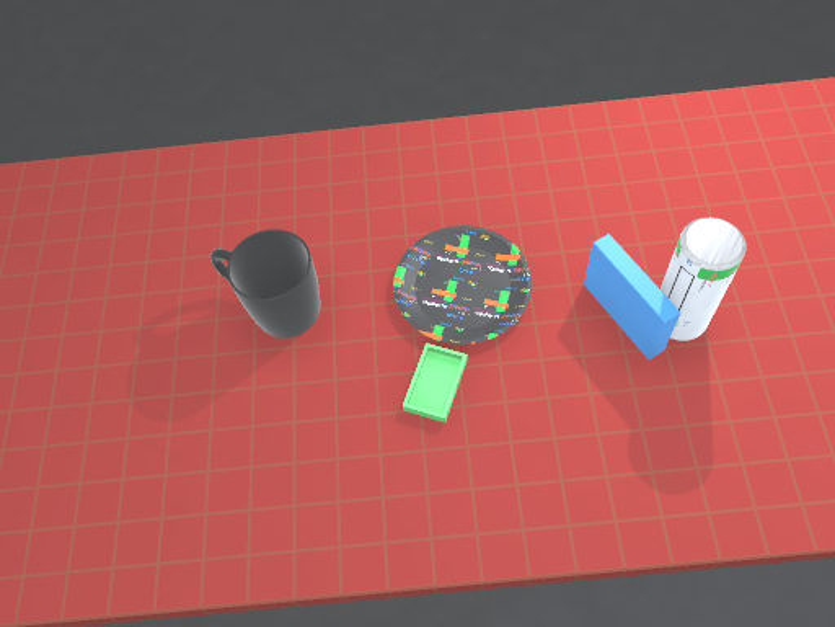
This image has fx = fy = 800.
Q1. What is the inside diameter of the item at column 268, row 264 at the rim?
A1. about 7.4 centimeters

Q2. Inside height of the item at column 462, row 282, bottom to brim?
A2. about 0.8 centimeters

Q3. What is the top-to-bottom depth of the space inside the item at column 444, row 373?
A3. about 0.8 centimeters

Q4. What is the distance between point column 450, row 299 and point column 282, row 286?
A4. about 17.4 centimeters

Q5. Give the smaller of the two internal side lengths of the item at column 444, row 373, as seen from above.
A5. about 3.5 centimeters

